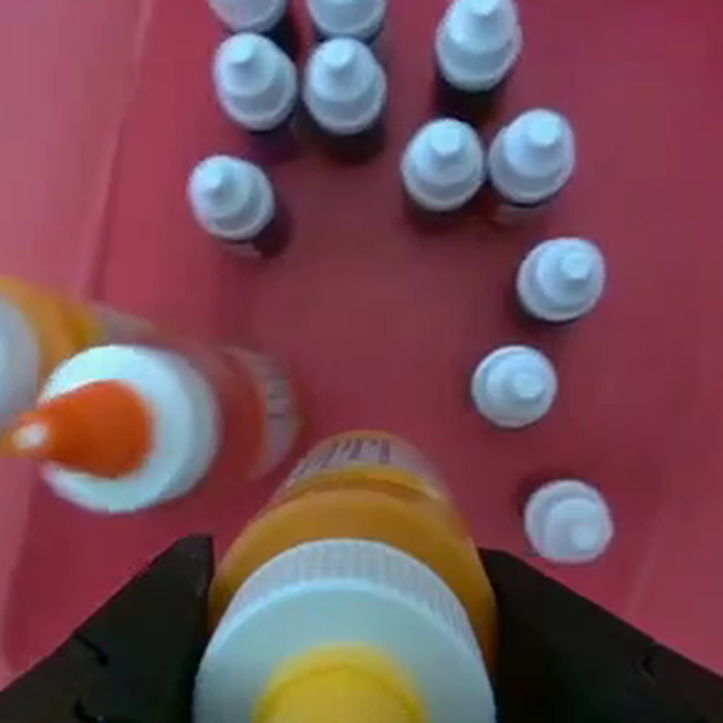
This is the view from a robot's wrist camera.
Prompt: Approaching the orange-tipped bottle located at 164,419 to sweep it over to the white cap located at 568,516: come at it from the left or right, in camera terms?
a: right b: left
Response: b: left

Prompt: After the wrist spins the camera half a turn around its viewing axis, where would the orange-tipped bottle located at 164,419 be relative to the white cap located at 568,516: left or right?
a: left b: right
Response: b: right

